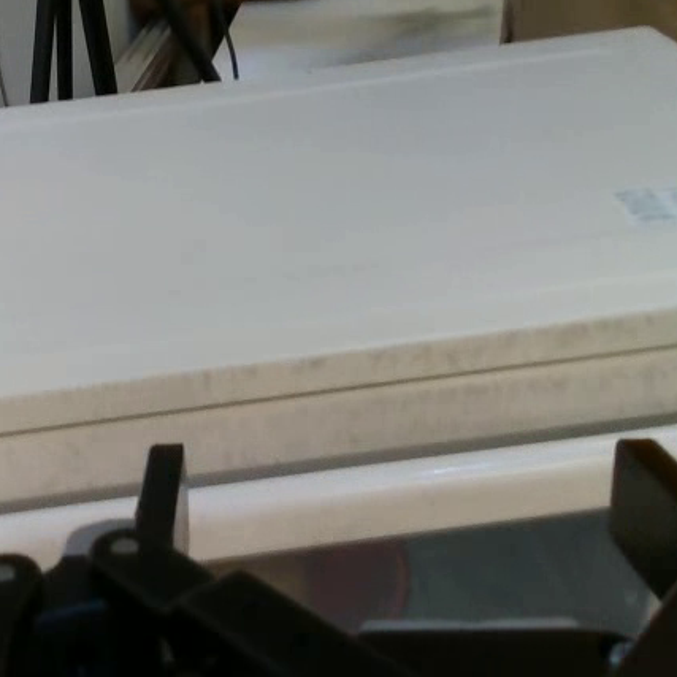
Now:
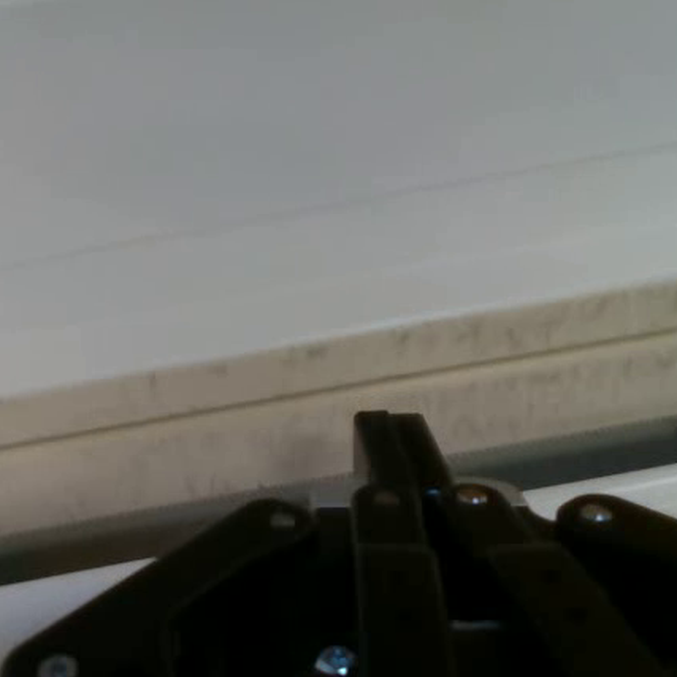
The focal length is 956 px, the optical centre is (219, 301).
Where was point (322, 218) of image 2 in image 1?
[326, 278]
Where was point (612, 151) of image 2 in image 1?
[533, 240]
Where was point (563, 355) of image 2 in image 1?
[487, 375]
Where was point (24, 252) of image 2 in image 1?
[115, 295]
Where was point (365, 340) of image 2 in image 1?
[350, 356]
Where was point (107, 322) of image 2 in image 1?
[174, 340]
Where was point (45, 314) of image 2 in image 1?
[132, 334]
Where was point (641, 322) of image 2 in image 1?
[539, 353]
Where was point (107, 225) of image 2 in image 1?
[173, 279]
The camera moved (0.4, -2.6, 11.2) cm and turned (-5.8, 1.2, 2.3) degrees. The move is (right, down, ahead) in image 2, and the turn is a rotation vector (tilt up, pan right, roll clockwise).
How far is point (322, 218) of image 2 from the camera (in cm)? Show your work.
Same point in image 1: (326, 278)
Lens distortion: small
Corrected for the turn = (326, 278) rotated by (5.8, -1.2, -2.3) degrees = (304, 177)
Disparity in y = 177 - 218 = -41 px
Pixels from centre = 177 - 301 = -124 px
Depth = (focal length * move down - pixels from centre * move ahead) / disparity = (956 * (-2.6) - (-124) * 11.2) / (-41) = (-2485.6 - (-1388.8)) / (-41) = -1096.8 / (-41) = 26.8 cm
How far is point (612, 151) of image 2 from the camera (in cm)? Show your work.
Same point in image 1: (533, 240)
Lens distortion: small
Corrected for the turn = (533, 240) rotated by (5.8, -1.2, -2.3) degrees = (510, 130)
Disparity in x = 510 - 612 = -102 px
Pixels from centre = 510 - 219 = 291 px
Depth = (focal length * move right - pixels from centre * move ahead) / disparity = (956 * 0.4 - 291 * 11.2) / (-102) = (382.4 - 3259.2) / (-102) = -2876.8 / (-102) = 28.2 cm
